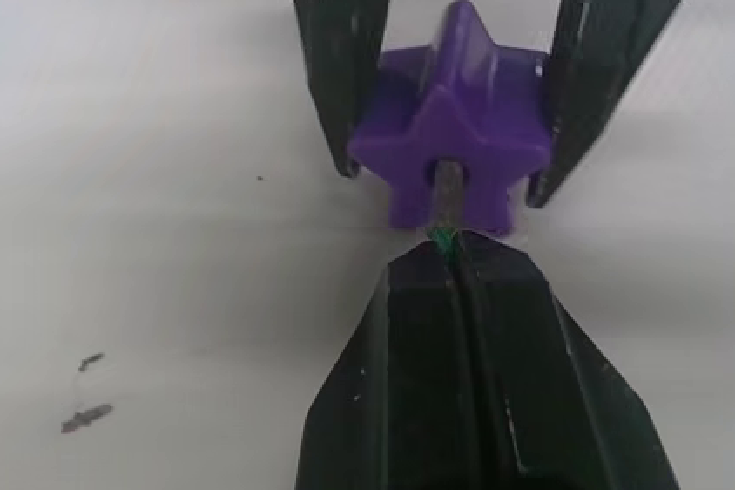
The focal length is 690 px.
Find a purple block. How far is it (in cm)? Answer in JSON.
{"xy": [455, 98], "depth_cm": 10.3}
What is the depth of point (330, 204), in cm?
12.8
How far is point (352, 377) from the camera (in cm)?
7.1
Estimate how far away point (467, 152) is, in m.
0.107
